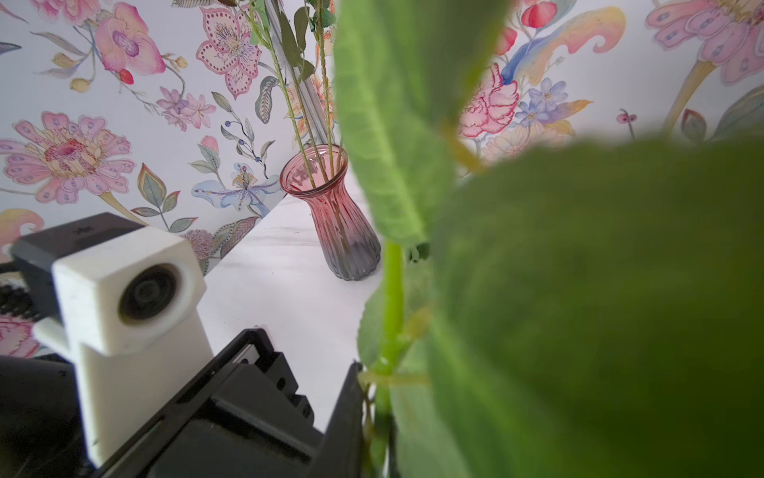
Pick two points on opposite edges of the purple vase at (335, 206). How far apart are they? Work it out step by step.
True size: about 21.2 cm
Opposite edges: (308, 161), (373, 270)
Size in pixels = sqrt((373 - 308)^2 + (270 - 161)^2) = 127 px
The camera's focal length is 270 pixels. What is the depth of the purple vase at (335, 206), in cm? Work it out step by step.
Depth = focal length * true size / size in pixels = 270 * 21.2 / 127 = 45.1 cm
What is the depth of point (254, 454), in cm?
9.7
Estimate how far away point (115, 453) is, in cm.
10.3
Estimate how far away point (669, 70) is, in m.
0.306
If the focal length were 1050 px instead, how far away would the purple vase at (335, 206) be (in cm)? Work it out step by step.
Depth = focal length * true size / size in pixels = 1050 * 21.2 / 127 = 175.3 cm
